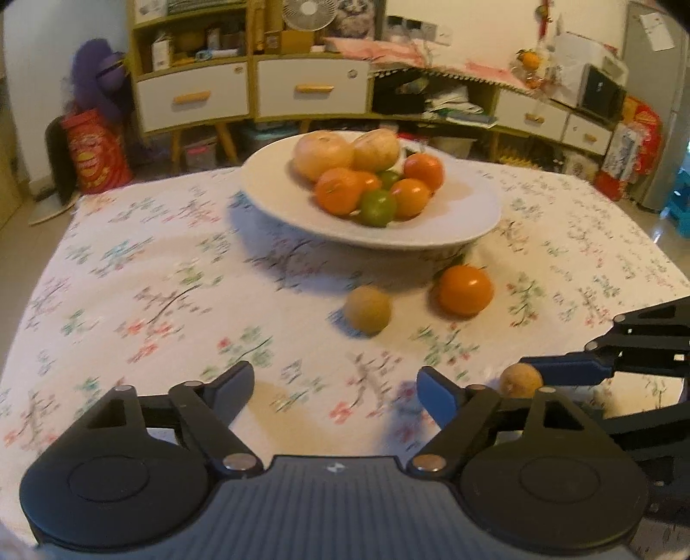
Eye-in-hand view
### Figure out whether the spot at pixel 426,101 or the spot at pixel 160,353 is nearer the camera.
spot at pixel 160,353

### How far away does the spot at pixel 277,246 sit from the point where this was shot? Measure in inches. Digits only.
9.0

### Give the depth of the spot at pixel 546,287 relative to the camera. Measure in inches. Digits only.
8.6

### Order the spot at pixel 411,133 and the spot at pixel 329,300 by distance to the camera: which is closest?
spot at pixel 329,300

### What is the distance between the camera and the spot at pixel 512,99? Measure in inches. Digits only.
39.2

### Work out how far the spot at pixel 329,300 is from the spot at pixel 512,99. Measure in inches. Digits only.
53.4

